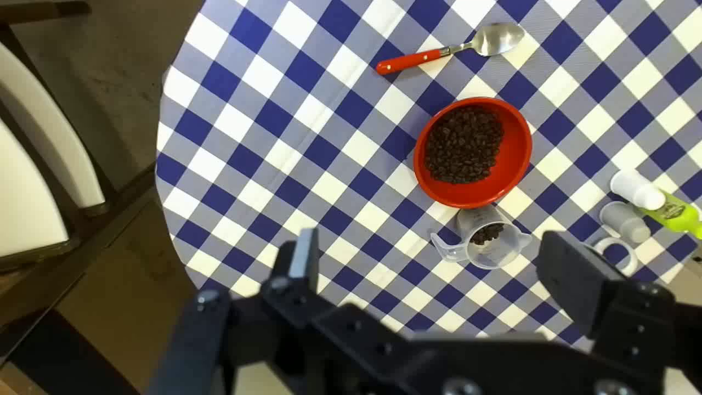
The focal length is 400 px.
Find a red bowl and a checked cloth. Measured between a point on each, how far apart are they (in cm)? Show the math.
Red bowl: pixel (514, 148), depth ≈ 59.6 cm
Checked cloth: pixel (329, 190), depth ≈ 63.6 cm
Difference across the image ≈ 28.3 cm
Depth difference = 63.6 - 59.6 = 4.0 cm
Straight-line distance = sqrt(difference across the image^2 + depth difference^2) = sqrt(28.3^2 + 4.0^2) = 28.6 cm
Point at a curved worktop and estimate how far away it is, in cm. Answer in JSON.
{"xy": [329, 143], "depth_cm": 60.4}
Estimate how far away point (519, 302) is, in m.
0.741
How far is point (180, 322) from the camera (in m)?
0.097
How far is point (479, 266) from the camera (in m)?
0.653
